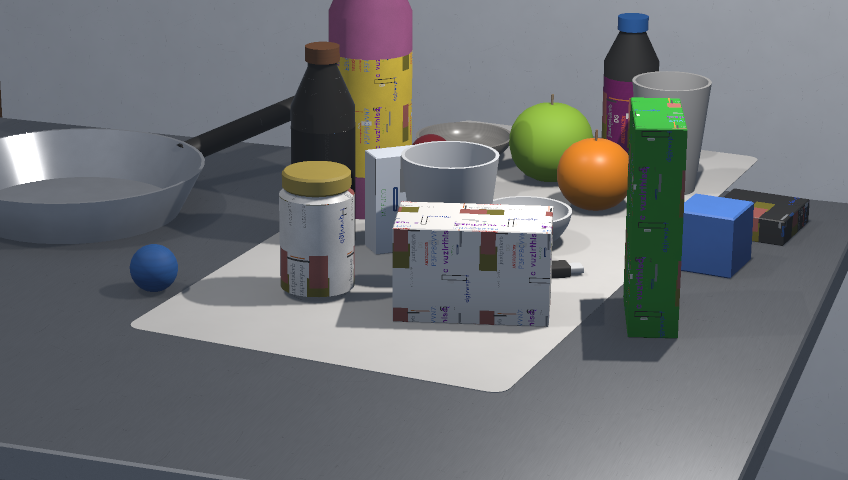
Question: Given the ball at pixel 153,268 and the pan at pixel 107,177, return the one farther from the camera.
Answer: The pan.

Question: Can you see whether the box at pixel 472,263 or the point at 410,122 is farther from the camera?
Answer: The point at 410,122.

Question: Please report the distance between the lens and the point at 668,223.
Answer: 1.70 meters.

Question: Seen from the camera, which is farther off, the point at 177,90 or the point at 772,242?
Answer: The point at 177,90.

Question: What's the depth to the point at 524,75?
Answer: 2.52 meters.

Question: Is the point at 300,229 out past 3 meters from the camera? (yes/no)
Answer: No.

Question: Depth estimate for the point at 826,303, please.
Answer: 1.84 meters.

